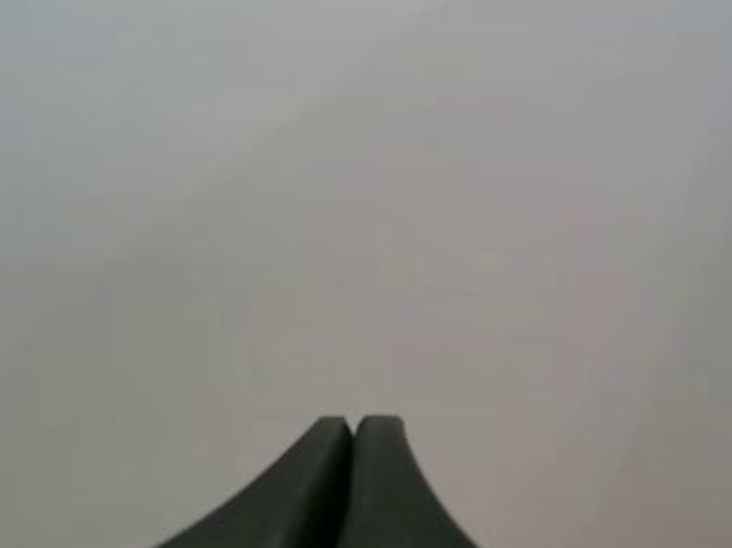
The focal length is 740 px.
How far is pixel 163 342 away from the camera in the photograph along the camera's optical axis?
1.316ft

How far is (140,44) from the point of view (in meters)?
0.346

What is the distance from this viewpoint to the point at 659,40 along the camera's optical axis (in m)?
0.376

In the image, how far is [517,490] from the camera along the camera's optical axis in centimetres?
47.2

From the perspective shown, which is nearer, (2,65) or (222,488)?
(2,65)

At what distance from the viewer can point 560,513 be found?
1.591 feet

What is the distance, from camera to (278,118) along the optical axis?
1.200 feet

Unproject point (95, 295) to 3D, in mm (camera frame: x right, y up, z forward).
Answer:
(-136, -11, 387)

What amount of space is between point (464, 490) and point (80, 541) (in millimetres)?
227

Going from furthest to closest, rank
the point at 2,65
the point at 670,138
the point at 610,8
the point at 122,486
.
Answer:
the point at 122,486
the point at 670,138
the point at 610,8
the point at 2,65

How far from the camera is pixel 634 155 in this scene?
1.308 ft

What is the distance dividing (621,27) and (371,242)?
175 mm

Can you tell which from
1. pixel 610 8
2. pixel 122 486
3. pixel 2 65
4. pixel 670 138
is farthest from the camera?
pixel 122 486

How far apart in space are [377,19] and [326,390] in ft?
0.673

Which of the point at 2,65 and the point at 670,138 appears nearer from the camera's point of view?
the point at 2,65

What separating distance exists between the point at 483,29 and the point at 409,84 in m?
0.046

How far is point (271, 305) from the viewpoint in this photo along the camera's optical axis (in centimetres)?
40.2

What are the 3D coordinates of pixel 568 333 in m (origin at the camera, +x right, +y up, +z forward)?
(0.122, -0.036, 0.435)

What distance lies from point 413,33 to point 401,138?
0.053 metres

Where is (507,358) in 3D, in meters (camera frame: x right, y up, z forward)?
(0.085, -0.050, 0.435)

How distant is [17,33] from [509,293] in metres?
0.278

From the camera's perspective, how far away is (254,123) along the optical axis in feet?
1.198

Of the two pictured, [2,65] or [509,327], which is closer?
[2,65]
